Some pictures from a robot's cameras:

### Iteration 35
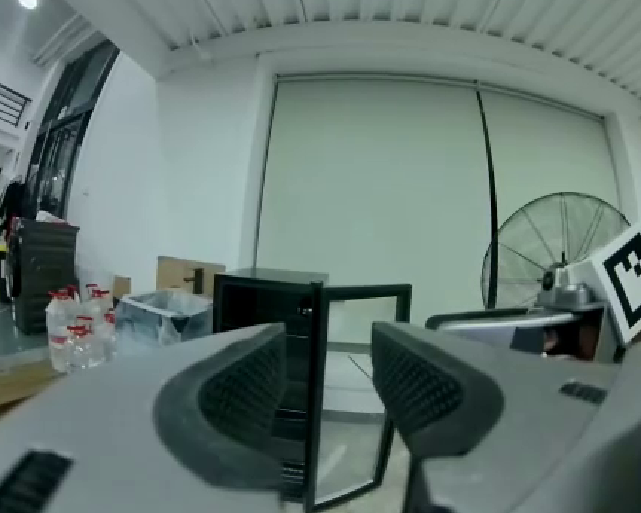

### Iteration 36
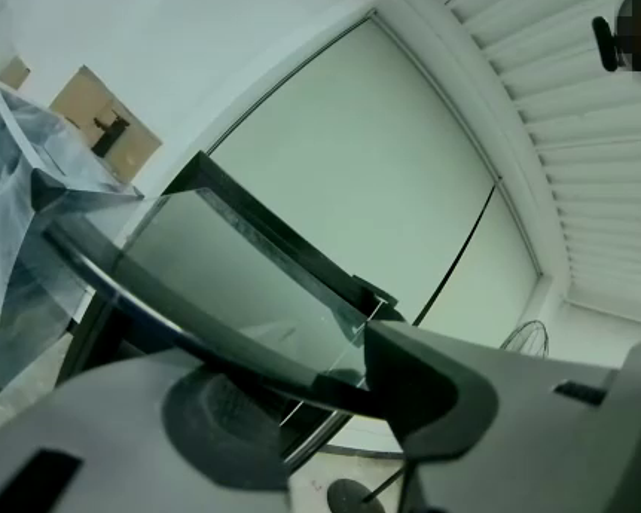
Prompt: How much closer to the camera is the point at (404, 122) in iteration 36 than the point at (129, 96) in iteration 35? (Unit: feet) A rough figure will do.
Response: 1 ft

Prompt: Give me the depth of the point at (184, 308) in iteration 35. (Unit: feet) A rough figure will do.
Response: 4 ft

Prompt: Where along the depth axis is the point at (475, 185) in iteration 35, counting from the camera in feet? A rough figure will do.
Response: 4 ft

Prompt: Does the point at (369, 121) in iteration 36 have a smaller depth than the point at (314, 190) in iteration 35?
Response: yes

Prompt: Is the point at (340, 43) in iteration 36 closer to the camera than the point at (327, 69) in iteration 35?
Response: yes

